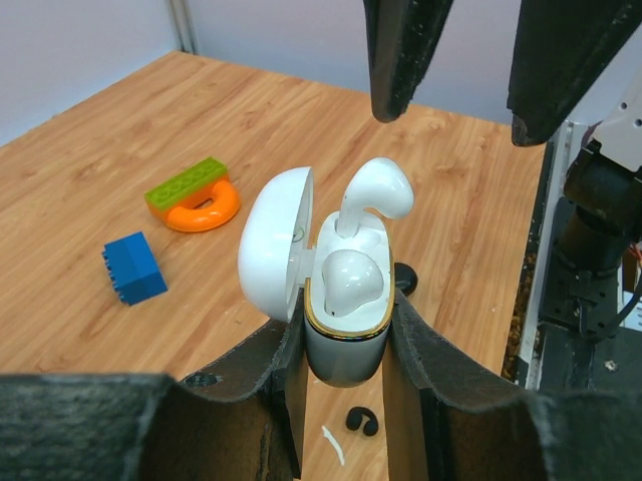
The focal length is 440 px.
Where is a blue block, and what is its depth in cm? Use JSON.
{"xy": [139, 285], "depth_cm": 41.1}
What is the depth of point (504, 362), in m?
0.40
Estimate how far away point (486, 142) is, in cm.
64.1
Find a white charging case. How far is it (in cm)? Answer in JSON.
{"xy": [281, 261], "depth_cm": 9.9}
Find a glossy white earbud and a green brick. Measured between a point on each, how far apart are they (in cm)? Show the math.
Glossy white earbud: at (378, 189), depth ≈ 11.7 cm
Green brick: at (184, 184), depth ≈ 50.3 cm
Offset across the image ≈ 21.1 cm
Depth offset = 50.3 − 11.7 = 38.6 cm
Total distance = √(offset across the image² + depth offset²) = √(21.1² + 38.6²) = 44.0 cm
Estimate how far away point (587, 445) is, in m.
0.03
